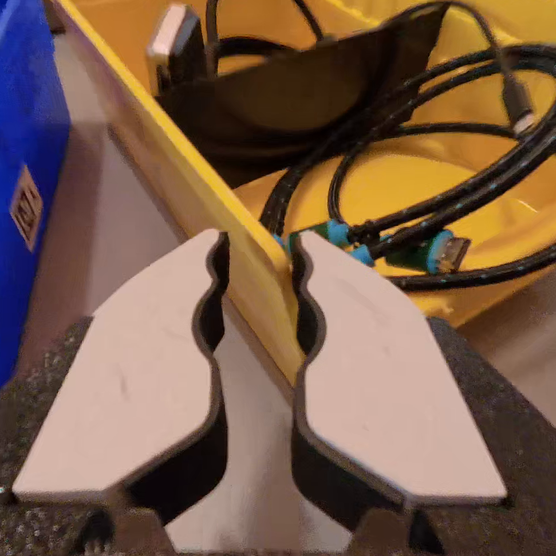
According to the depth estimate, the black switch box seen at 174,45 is 21 centimeters from the camera.
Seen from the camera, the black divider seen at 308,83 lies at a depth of 26 centimeters.
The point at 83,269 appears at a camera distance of 26 centimeters.
